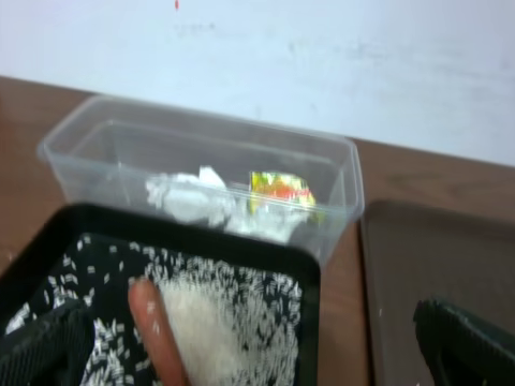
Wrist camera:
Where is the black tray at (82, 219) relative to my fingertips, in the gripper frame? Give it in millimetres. 182 left; 116 down; 250 forward
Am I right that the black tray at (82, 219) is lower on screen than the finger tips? no
